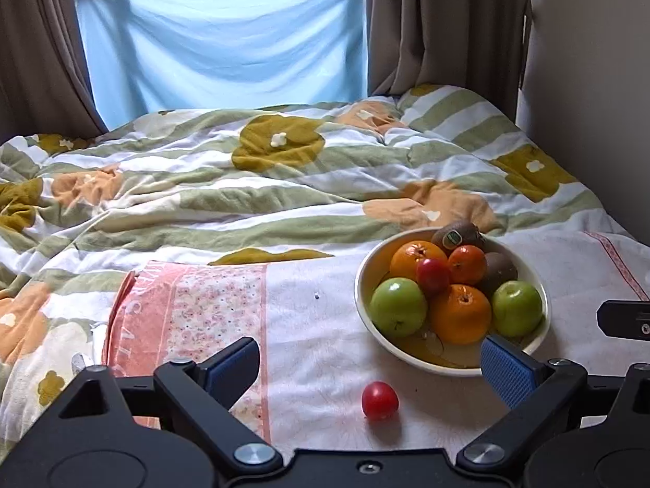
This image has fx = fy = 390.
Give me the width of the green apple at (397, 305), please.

Around 0.050 metres

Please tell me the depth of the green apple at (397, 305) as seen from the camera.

Around 0.338 metres

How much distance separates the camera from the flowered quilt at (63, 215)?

Around 0.787 metres

